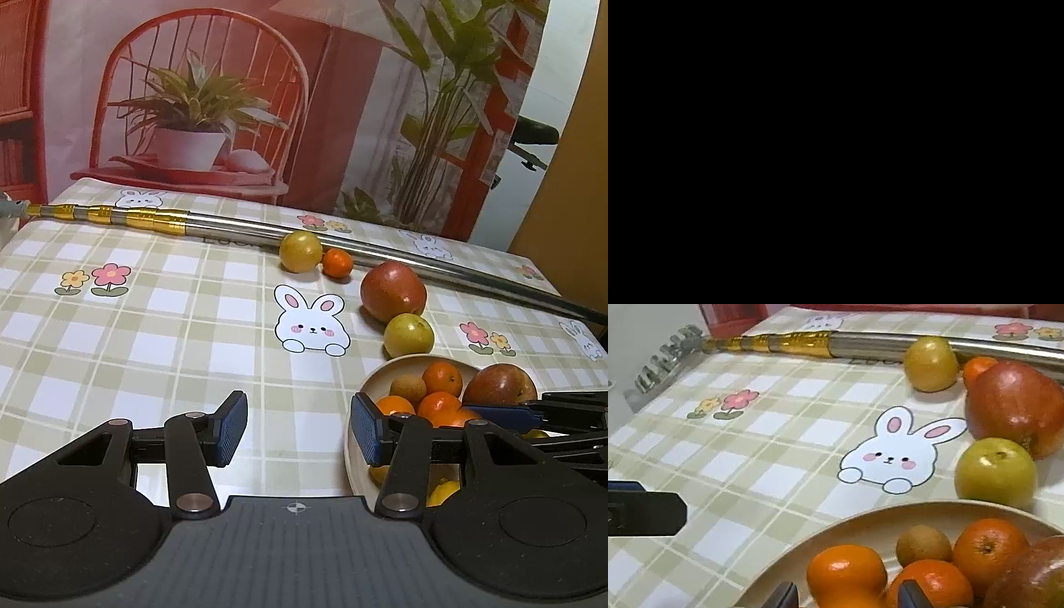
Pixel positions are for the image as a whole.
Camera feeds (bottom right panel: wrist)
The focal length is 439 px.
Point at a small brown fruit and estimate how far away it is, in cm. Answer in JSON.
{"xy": [924, 545], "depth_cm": 20.8}
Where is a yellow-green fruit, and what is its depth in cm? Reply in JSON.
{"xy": [995, 473], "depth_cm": 22.1}
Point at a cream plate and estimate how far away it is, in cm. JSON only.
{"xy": [810, 548], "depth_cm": 23.0}
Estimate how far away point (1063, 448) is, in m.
0.273
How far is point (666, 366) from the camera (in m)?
0.629
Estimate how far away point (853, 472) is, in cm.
31.0
